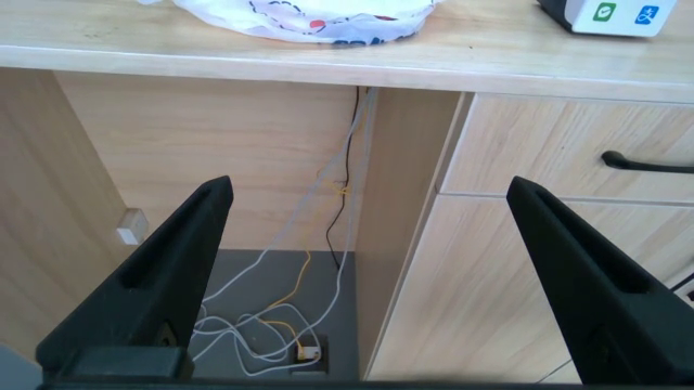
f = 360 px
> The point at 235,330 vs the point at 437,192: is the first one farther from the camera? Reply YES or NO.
YES
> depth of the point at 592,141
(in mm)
377 mm
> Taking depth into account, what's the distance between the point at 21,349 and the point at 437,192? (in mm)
911 mm
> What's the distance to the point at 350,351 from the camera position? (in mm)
1058 mm
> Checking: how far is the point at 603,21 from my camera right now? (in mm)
353 mm
